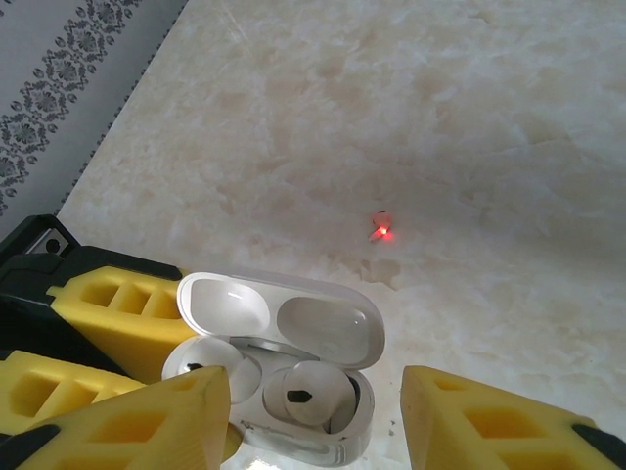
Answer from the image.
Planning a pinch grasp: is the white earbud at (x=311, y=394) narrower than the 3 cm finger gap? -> yes
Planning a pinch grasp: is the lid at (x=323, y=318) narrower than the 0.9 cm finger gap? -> no
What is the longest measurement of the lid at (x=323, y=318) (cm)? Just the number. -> 5.8
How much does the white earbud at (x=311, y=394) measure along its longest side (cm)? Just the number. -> 2.3
